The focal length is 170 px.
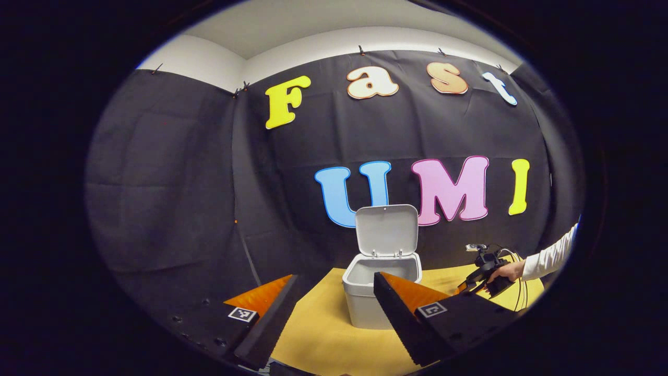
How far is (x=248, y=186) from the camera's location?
79.7cm

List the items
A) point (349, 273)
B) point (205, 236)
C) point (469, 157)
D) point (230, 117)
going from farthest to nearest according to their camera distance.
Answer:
1. point (230, 117)
2. point (205, 236)
3. point (469, 157)
4. point (349, 273)

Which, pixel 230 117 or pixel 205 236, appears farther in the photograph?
pixel 230 117

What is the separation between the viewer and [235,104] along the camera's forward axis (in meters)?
0.77

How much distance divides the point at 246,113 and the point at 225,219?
0.69m

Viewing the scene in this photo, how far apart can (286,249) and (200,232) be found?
50.2 centimetres

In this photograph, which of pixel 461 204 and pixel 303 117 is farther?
pixel 303 117

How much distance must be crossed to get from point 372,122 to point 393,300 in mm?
709

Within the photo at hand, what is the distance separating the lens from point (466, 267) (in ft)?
1.93

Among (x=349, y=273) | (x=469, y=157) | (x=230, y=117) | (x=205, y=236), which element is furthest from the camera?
(x=230, y=117)

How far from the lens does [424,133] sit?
573 mm

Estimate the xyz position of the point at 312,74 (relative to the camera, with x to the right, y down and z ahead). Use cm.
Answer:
(-11.2, -72.0, 67.4)

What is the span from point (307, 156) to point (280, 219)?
1.330 ft

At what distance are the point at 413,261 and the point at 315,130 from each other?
72.7 centimetres

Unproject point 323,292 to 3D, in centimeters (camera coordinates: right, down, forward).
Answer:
(-5.2, 54.9, 68.4)

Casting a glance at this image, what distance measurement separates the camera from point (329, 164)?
73.2cm

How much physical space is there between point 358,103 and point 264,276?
113.2 centimetres

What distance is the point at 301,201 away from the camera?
32.30 inches

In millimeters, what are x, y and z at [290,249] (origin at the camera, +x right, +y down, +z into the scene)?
(-255, 374, 907)

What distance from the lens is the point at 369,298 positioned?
0.35 metres

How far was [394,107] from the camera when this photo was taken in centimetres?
59.5

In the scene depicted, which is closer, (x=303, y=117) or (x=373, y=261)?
(x=373, y=261)

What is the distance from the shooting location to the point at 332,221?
0.78 meters
